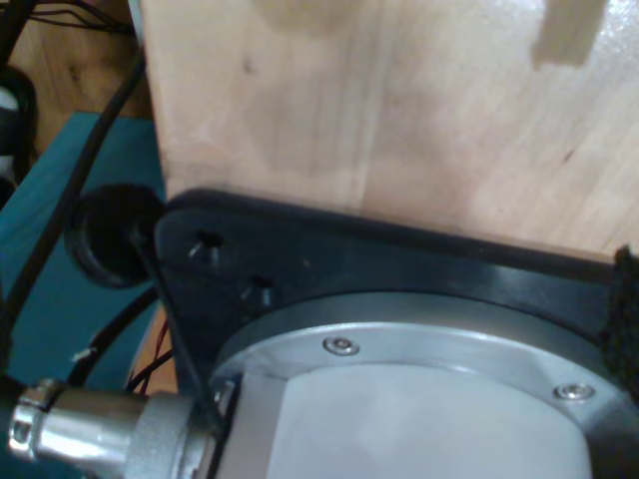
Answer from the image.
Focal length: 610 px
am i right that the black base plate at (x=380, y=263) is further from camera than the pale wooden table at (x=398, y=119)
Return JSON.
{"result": true}

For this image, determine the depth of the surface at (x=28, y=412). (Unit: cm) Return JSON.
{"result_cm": 14.0}

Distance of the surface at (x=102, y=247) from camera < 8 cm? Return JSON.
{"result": false}

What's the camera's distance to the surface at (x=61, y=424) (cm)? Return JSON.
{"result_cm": 14.6}

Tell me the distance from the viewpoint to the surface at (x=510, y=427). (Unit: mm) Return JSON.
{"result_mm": 131}

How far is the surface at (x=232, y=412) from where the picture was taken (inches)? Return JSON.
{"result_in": 5.8}

